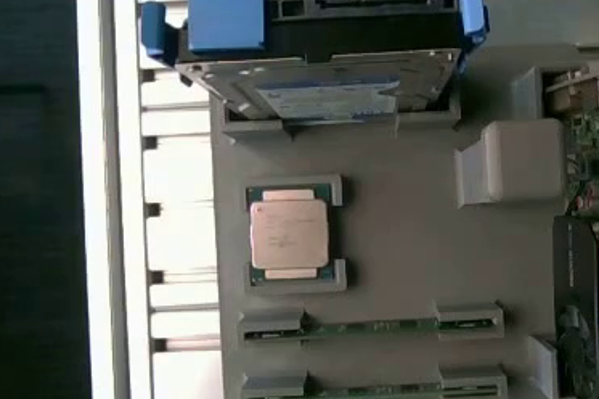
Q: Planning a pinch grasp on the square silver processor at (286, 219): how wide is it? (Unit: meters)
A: 0.043 m
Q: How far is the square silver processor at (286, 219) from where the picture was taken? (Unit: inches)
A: 13.8 in
